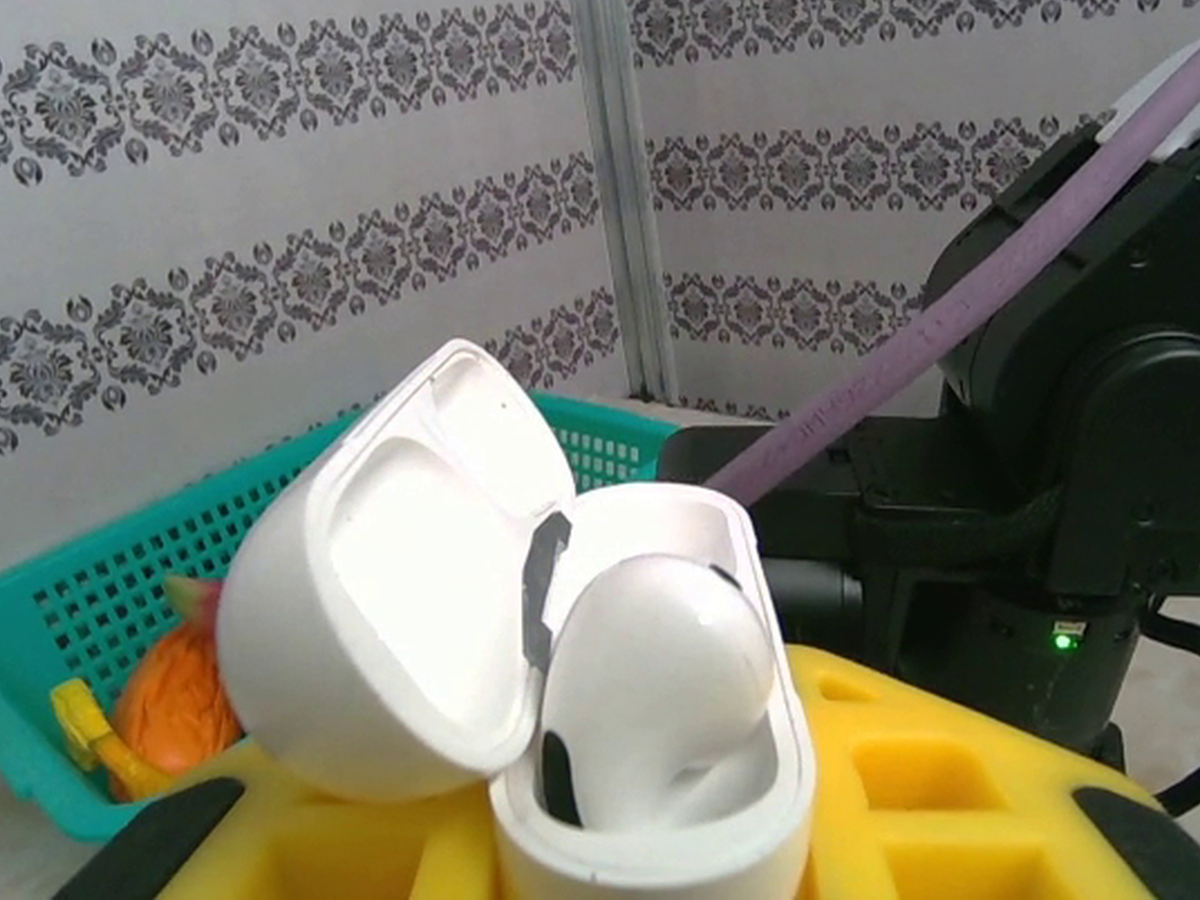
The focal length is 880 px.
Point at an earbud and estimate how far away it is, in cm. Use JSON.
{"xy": [661, 659], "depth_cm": 6.3}
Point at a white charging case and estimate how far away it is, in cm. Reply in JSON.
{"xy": [399, 596], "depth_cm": 5.9}
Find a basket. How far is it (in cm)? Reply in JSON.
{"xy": [79, 610], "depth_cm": 49.5}
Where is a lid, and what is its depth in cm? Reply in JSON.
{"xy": [437, 529], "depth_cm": 6.9}
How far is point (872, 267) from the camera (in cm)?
75.4
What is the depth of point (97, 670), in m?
0.500
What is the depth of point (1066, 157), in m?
0.206
